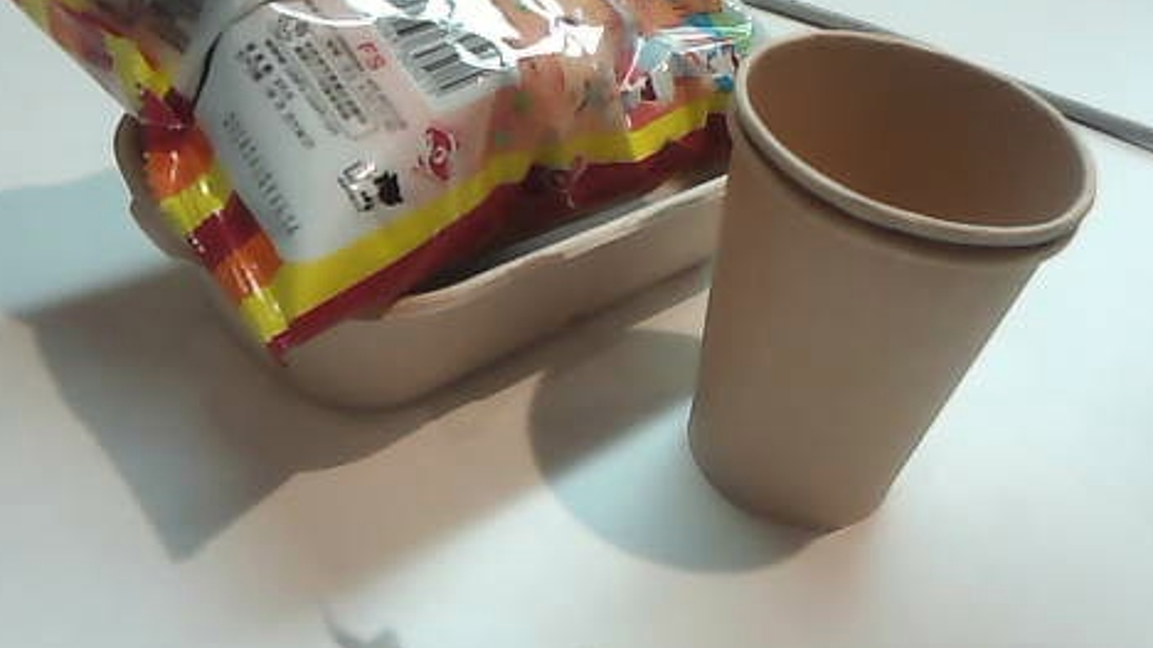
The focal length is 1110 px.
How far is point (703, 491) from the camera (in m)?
0.27
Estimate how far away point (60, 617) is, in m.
0.22
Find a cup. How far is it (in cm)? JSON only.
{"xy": [905, 186], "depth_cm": 27.1}
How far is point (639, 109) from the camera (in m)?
0.28
